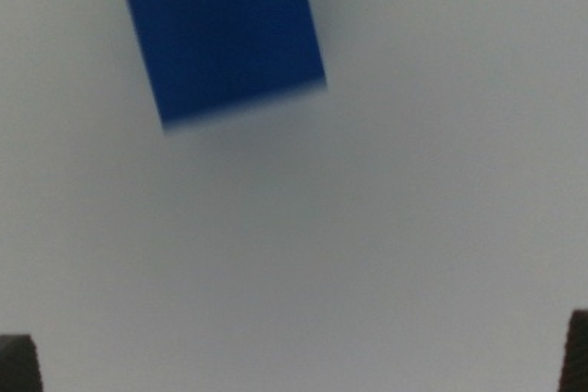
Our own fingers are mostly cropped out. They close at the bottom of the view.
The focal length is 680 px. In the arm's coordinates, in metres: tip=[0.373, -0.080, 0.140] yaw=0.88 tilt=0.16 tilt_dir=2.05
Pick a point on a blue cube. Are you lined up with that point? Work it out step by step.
Blue cube: at (220, 29)
Going straight down, the gripper lands at: (260, 214)
Offset right in the image ≈ -0.011 m
Offset up in the image ≈ 0.065 m
Image right, in the arm's axes = (cos(yaw), sin(yaw)) = (cos(0.88), sin(0.88)) = (0.637, 0.771)
Image up, in the arm's axes = (-sin(yaw), cos(yaw)) = (-0.771, 0.637)
Move = offset right · image right + offset up · image up = -0.011 · (0.637, 0.771) + 0.065 · (-0.771, 0.637) = (-0.057, 0.033) m
New position = tip + move = (0.373, -0.080) + (-0.057, 0.033) = (0.316, -0.047) m
Distance to move = √((-0.057)² + 0.033²) = 0.066 m
Lined up (within 0.02 m)? 0.066 ≥ 0.02, so no
